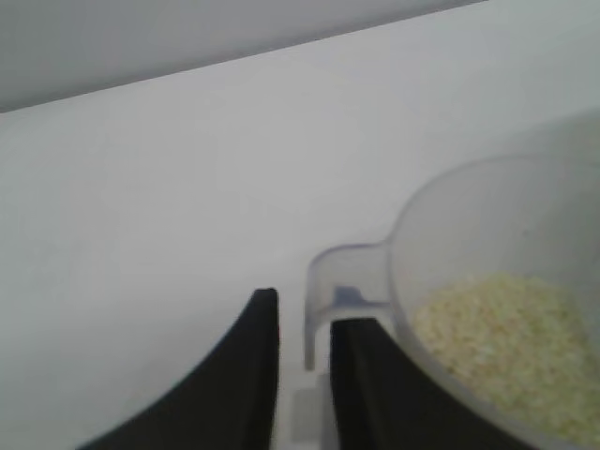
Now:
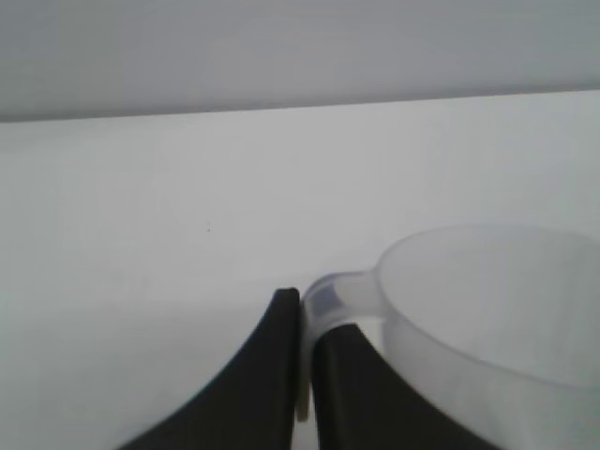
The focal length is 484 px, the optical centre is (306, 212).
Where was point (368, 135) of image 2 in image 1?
[289, 70]
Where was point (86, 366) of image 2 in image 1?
[33, 328]
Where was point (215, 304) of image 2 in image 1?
[153, 250]
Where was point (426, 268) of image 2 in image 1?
[354, 180]
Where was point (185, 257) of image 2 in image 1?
[118, 215]
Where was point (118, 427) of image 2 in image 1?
[71, 374]
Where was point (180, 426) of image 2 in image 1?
on the gripper
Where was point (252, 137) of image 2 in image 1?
[173, 93]
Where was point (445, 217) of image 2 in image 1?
[370, 131]
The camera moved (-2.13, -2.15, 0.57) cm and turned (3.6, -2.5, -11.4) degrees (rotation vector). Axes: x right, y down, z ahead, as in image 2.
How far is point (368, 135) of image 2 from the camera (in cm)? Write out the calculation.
Same point in image 1: (289, 70)
Lens distortion: small
Without the rotation = (289, 70) rotated by (-3.6, 2.5, 11.4) degrees = (335, 104)
Disparity in x = 335 - 368 = -33 px
Pixels from centre = 335 - 306 = 29 px
Depth = (focal length · move right - pixels from centre · move ahead) / disparity = (484 · (-2.13) - 29 · 0.57) / (-33) = (-1030.92 - 16.53) / (-33) = -1047.45 / (-33) = 31.7 cm
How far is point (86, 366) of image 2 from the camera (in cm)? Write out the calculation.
Same point in image 1: (33, 328)
Lens distortion: small
Without the rotation = (33, 328) rotated by (-3.6, 2.5, 11.4) degrees = (37, 303)
Disparity in y = 303 - 366 = -63 px
Pixels from centre = 303 - 212 = 91 px
Depth = (focal length · move down - pixels from centre · move ahead) / disparity = (484 · (-2.15) - 91 · 0.57) / (-63) = (-1040.6 - 51.87) / (-63) = -1092.47 / (-63) = 17.3 cm
